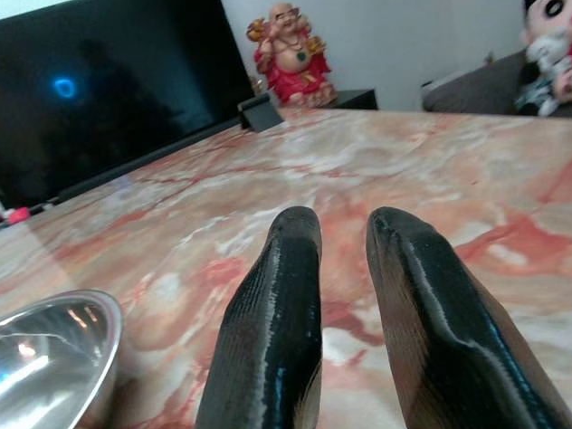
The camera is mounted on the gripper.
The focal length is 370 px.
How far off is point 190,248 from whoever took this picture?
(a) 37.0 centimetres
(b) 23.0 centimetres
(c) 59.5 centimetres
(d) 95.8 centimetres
(a)
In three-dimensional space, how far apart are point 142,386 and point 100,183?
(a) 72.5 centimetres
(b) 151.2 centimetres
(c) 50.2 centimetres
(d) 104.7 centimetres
(a)
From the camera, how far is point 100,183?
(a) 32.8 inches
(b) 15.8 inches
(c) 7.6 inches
(a)
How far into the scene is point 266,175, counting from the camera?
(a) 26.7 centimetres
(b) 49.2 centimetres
(b)
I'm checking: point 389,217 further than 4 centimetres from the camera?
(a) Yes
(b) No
(a)
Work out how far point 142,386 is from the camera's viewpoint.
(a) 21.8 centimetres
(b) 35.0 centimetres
(a)
